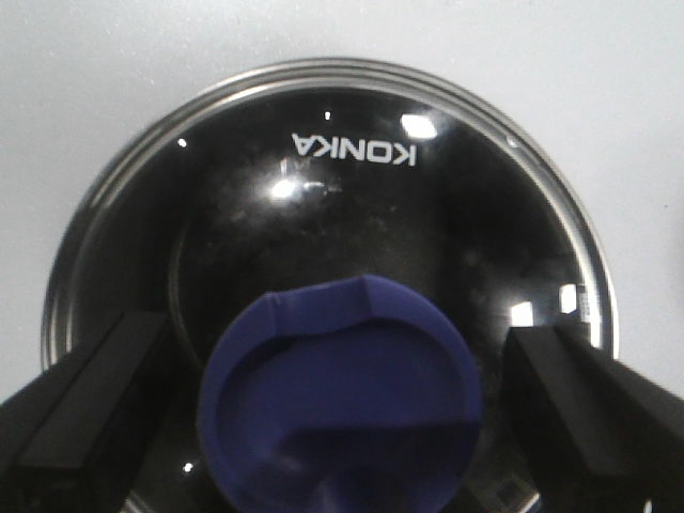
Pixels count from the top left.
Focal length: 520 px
Prompt: How far back from the lens is the point at <541, 403>?
A: 2.1 inches
B: 3.6 inches
Response: B

Prompt: Between the point at <338, 277> and the point at <223, 102>, what's the distance?
A: 2.5 inches
B: 1.2 inches
Response: A

Prompt: Give an estimate of the distance between the point at <541, 403> and the point at <587, 286>.
A: 4.5 inches
B: 3.0 inches
C: 2.0 inches
Response: B

Prompt: which one is more distant the point at <174, 80> or the point at <338, 277>
A: the point at <338, 277>
B: the point at <174, 80>
Response: B

Prompt: distance the point at <174, 80> and the point at <587, 226>
A: 13.3 inches
B: 3.8 inches
C: 7.1 inches
Response: C

Prompt: distance from camera to the point at <587, 226>?
A: 6.2 inches
B: 3.4 inches
C: 11.3 inches
Response: A

Prompt: How far into the scene is the point at <587, 286>, counting from the camera?
A: 3.2 inches
B: 1.7 inches
C: 11.7 inches
D: 6.1 inches
Response: D

